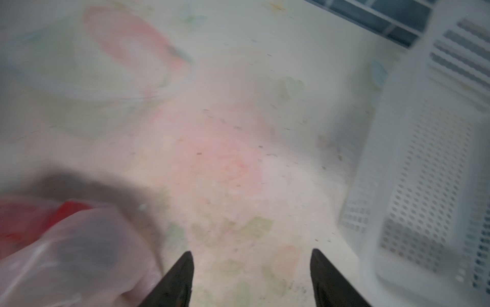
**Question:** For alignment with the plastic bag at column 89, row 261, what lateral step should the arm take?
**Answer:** 155mm to the left

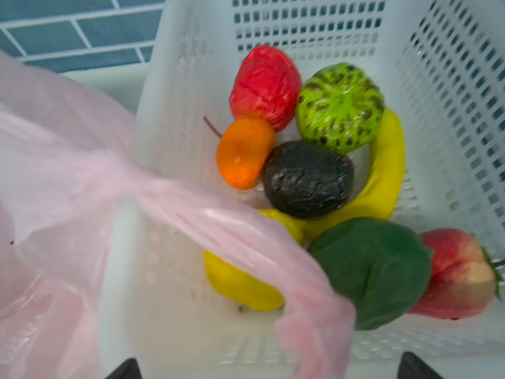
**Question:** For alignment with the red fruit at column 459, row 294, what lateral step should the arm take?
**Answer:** 129mm to the right

